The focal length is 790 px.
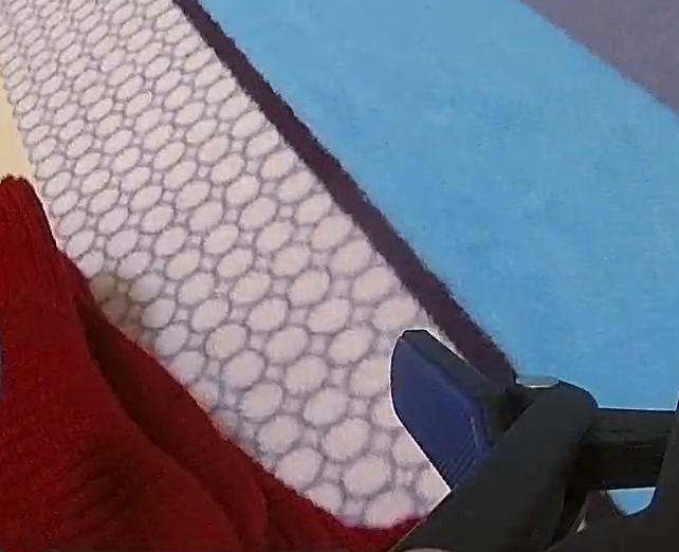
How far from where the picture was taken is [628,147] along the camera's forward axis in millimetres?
261

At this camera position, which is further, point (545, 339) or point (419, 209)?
point (419, 209)

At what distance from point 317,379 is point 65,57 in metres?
0.250

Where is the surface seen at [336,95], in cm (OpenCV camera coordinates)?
(0.0, -7.3, 31.9)

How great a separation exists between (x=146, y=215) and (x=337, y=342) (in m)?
0.110

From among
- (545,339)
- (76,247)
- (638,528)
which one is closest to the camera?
(638,528)

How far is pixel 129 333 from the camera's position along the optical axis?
298 mm

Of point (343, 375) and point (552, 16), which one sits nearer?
point (343, 375)

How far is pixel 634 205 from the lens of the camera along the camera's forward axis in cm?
25.2

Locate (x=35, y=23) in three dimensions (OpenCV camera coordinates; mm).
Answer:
(-181, -150, 433)

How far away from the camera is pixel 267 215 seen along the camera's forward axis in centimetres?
30.2

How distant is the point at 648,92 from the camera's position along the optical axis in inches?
10.55

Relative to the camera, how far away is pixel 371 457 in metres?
0.244

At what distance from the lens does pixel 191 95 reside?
0.349m

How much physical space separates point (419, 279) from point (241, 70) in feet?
0.463

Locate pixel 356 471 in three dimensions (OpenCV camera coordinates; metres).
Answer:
(0.007, 0.061, 0.243)

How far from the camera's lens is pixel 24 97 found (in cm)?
39.9

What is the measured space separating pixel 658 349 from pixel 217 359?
0.490ft

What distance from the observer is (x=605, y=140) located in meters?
0.266

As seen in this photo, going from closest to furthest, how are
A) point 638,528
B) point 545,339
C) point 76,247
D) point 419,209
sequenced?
point 638,528 < point 545,339 < point 419,209 < point 76,247

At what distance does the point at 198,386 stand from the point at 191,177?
0.095m

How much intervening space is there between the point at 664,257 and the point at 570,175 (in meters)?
0.046
